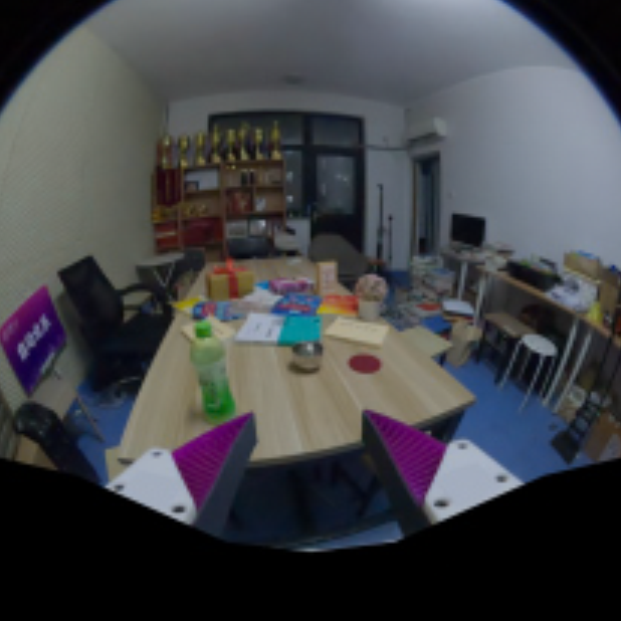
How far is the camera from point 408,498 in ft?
0.23

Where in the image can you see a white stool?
[541,345]

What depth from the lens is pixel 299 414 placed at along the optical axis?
0.50 m

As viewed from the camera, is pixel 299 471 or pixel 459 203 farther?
pixel 459 203

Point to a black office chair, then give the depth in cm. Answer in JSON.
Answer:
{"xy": [104, 315], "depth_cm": 125.6}

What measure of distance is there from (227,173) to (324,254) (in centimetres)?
166.2

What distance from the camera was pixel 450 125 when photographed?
2.21 m

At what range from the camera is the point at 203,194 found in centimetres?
299.8

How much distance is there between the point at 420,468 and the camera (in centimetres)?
8.3

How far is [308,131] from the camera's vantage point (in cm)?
310.1

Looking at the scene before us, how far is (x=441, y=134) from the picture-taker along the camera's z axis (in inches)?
93.55

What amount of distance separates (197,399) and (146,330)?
3.877 feet

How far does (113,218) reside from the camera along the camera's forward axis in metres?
1.80

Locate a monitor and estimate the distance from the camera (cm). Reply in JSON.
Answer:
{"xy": [468, 236], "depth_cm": 244.0}

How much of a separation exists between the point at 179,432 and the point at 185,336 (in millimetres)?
449

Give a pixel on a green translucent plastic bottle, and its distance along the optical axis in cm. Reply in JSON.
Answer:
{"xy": [212, 372], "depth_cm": 40.6}

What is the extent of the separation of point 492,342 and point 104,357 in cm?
294.7

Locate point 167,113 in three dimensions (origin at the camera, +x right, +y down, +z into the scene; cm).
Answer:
(-199.1, -274.3, 239.6)

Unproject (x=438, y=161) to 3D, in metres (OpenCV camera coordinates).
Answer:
(1.753, -2.053, 2.863)

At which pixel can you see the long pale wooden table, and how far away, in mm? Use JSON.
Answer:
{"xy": [312, 408], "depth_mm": 523}

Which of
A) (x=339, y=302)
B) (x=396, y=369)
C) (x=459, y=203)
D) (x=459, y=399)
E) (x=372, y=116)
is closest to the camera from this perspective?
(x=459, y=399)

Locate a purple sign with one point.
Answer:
[31, 339]
